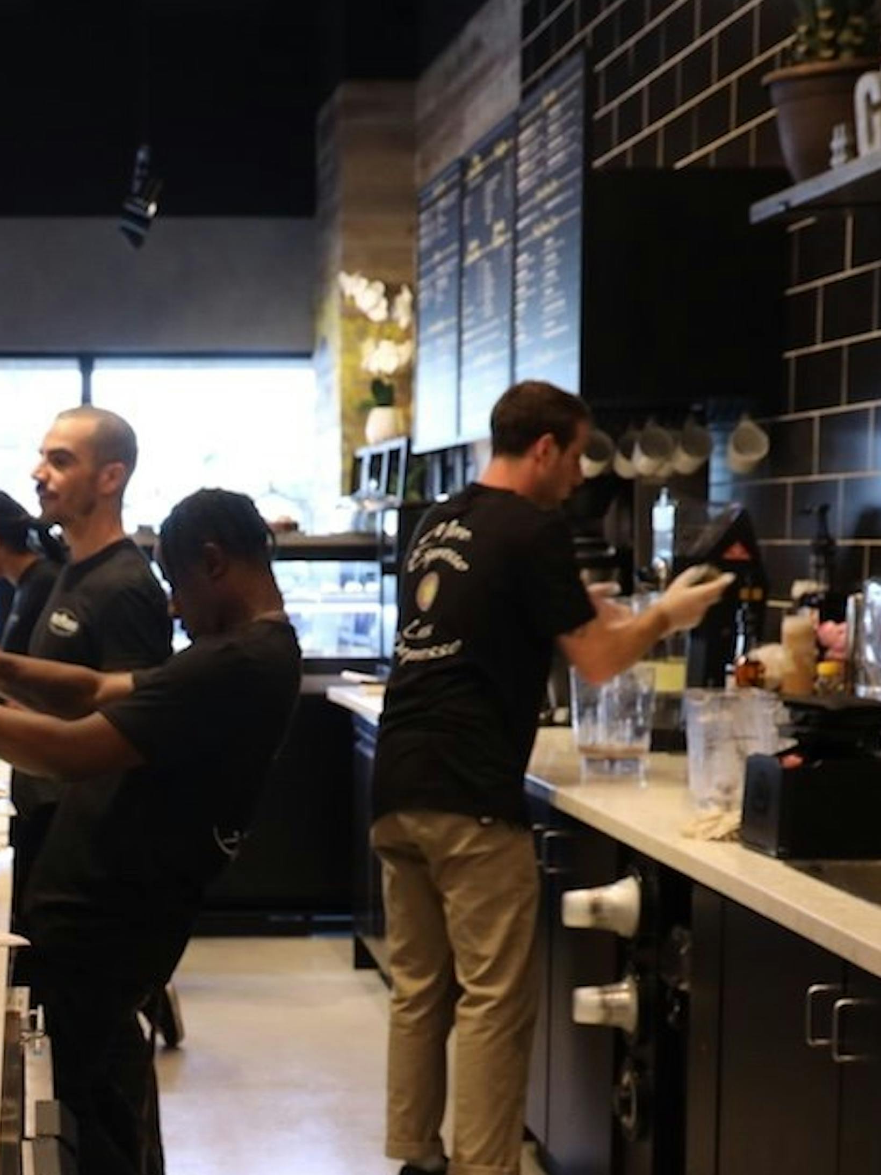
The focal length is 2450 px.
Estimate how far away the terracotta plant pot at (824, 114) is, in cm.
501.6
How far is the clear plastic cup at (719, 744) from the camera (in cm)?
446.5
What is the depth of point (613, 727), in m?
5.254
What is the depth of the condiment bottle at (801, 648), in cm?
499.2
